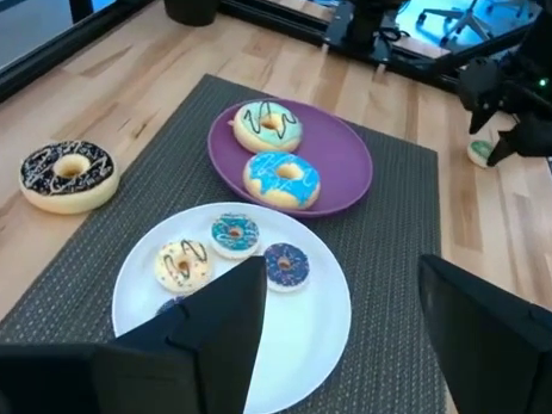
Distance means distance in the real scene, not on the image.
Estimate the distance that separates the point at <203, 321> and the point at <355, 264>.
It's about 34.6 cm.

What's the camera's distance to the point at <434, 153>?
I'd estimate 55.6 cm.

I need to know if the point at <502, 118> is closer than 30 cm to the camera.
No.

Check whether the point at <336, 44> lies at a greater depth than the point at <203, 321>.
Yes.

